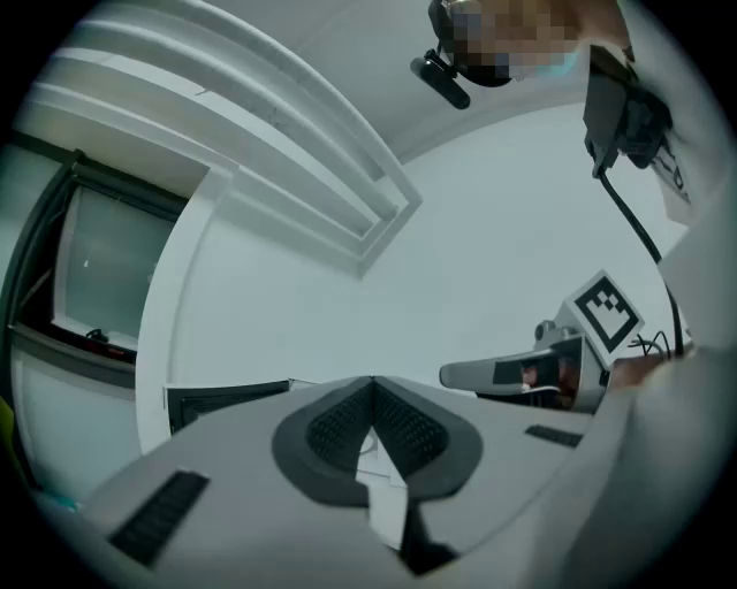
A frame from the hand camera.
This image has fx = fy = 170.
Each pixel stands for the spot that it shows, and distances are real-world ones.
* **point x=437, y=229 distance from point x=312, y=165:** 79 cm
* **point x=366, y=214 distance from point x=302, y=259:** 62 cm
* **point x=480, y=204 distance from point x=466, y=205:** 8 cm
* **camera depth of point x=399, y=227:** 111 cm
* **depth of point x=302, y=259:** 86 cm
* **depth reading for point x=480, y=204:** 79 cm
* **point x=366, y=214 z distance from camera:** 121 cm
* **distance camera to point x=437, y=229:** 93 cm
